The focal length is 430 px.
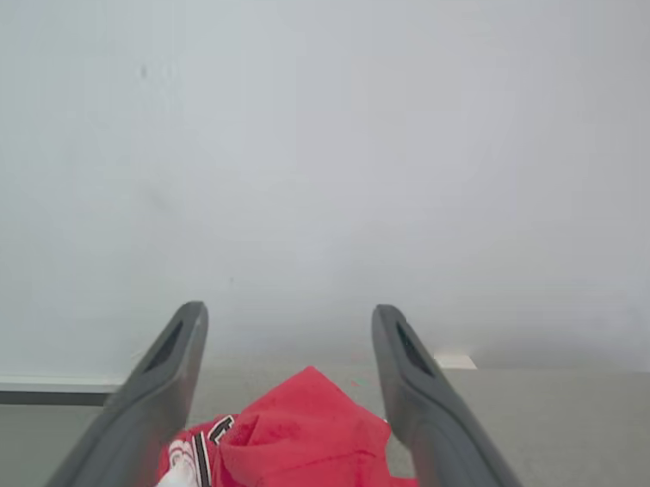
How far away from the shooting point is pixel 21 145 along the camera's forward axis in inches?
19.62

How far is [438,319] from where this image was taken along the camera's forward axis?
68.0cm

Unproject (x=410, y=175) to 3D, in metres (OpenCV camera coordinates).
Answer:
(0.108, -0.087, 0.565)

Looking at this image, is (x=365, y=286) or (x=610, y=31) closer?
(x=610, y=31)

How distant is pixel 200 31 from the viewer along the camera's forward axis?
469 mm

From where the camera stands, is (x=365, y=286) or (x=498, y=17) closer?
(x=498, y=17)

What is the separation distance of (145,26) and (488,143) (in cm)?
42.0

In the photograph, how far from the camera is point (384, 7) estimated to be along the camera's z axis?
477mm

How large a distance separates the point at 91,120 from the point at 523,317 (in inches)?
26.67

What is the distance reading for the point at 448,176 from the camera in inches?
22.45

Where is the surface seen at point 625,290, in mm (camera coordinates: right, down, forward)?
(469, 74, 678)

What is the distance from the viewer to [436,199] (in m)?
0.582

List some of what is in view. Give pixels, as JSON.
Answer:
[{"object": "clothing", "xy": [305, 461]}, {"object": "seat", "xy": [606, 461]}]

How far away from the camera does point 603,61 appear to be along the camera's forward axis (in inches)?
20.38

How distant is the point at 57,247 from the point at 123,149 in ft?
0.585

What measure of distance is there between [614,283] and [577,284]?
0.197ft

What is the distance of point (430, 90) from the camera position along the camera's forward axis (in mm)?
520

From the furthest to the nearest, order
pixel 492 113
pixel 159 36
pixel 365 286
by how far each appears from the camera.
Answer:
pixel 365 286 > pixel 492 113 > pixel 159 36
